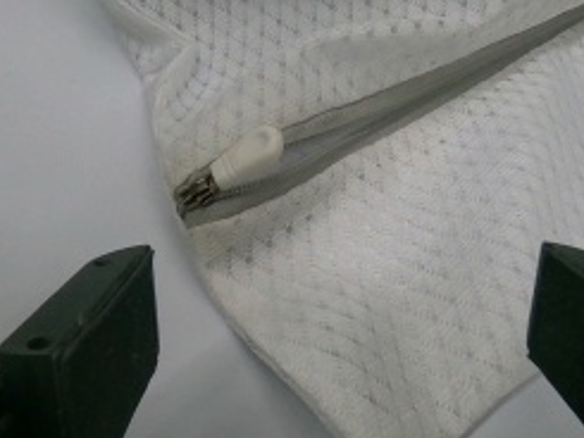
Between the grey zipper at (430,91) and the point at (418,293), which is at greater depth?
the grey zipper at (430,91)
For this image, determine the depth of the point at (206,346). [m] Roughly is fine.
approx. 0.13 m
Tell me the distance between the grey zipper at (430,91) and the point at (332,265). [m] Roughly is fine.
approx. 0.07 m
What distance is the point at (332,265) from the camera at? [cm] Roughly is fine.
approx. 14 cm
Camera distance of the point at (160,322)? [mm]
approx. 132 mm
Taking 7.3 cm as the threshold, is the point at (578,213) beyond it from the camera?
yes
